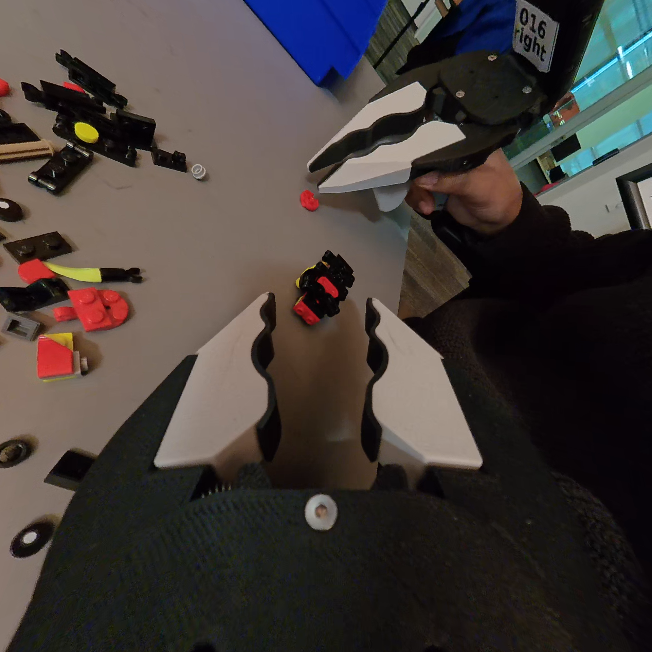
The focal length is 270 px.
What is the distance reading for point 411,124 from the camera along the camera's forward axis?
8.04 inches

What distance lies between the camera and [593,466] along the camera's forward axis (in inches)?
5.81

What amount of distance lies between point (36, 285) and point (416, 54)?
2464 mm

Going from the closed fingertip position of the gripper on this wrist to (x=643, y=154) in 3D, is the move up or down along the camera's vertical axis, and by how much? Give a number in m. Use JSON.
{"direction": "up", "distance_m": 1.238}

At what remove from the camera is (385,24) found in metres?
3.29

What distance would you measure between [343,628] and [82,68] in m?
0.22

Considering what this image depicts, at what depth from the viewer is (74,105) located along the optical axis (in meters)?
0.12

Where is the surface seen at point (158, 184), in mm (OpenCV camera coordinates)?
(-87, -73, 142)

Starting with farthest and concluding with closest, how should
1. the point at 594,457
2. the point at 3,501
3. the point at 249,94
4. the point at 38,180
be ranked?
the point at 249,94 > the point at 594,457 > the point at 38,180 > the point at 3,501

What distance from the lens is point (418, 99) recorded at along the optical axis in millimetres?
198

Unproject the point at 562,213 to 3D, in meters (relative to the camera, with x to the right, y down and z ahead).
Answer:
(0.253, -0.121, 0.292)

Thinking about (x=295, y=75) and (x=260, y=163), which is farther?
(x=295, y=75)

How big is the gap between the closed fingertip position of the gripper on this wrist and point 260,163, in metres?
0.12

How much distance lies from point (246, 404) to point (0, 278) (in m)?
0.10

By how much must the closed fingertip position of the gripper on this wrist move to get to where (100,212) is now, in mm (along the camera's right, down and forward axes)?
(-99, -35, -32)

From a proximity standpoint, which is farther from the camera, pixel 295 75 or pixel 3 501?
pixel 295 75

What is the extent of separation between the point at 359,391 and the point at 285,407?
59 mm

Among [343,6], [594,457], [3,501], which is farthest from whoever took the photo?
[343,6]

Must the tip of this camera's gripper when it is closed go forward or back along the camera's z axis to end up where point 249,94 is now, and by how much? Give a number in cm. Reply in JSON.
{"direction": "forward", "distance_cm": 6.1}

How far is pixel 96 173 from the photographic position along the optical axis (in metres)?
0.12

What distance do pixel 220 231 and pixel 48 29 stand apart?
0.12 m

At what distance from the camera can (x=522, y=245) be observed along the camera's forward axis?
29.8 cm

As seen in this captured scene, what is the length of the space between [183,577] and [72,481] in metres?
0.07

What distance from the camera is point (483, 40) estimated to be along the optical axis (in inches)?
66.10

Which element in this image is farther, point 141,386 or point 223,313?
point 223,313

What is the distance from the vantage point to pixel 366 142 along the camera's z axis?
0.675 ft

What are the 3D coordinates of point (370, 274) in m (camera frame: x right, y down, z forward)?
(0.040, -0.046, 0.243)
